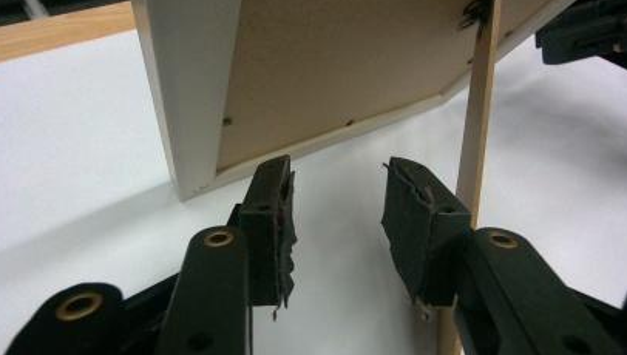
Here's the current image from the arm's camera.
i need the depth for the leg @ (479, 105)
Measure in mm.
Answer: Approx. 165 mm.
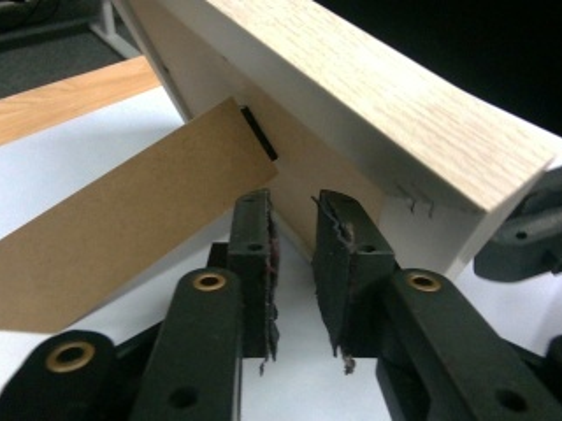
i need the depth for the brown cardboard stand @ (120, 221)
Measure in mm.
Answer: Approx. 182 mm.
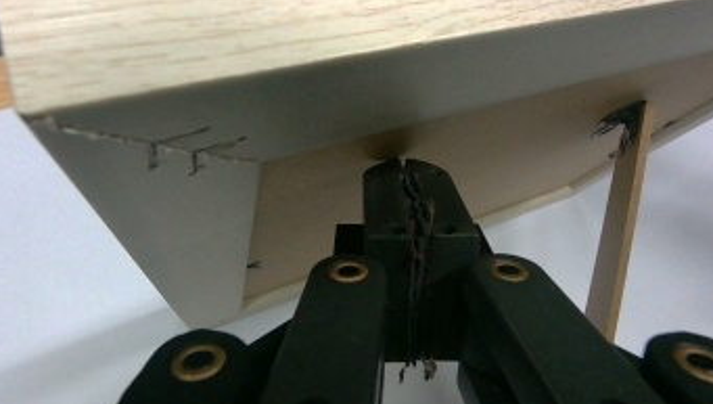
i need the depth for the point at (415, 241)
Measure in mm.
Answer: Approx. 81 mm.
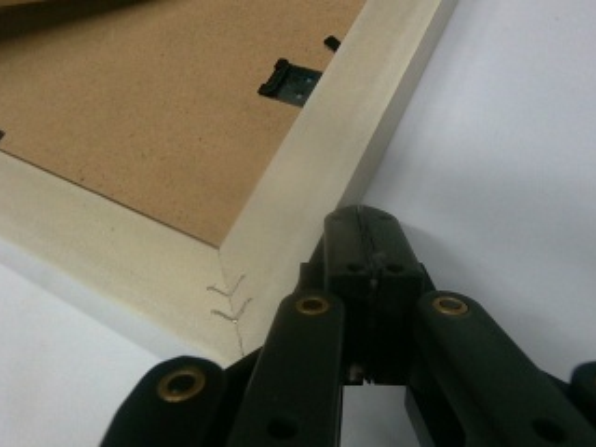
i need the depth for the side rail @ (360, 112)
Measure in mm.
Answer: Approx. 113 mm.
